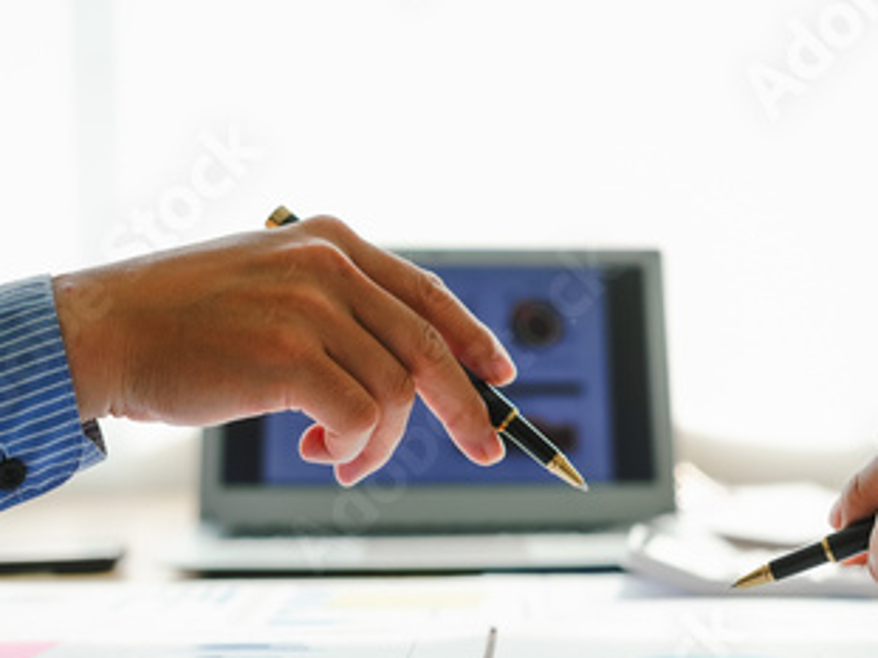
range the laptop at (433, 481) to pixel (210, 278) (centimetres) ... 39.2
deeper object, the laptop vs pixel (210, 278) ... laptop
pixel (40, 151) distance from pixel (628, 46) (centimetres) ... 52.4
camera-to-pixel (40, 151) distance (centimetres) ... 117.1
measured depth of pixel (811, 405) (centimetres) ... 116.1
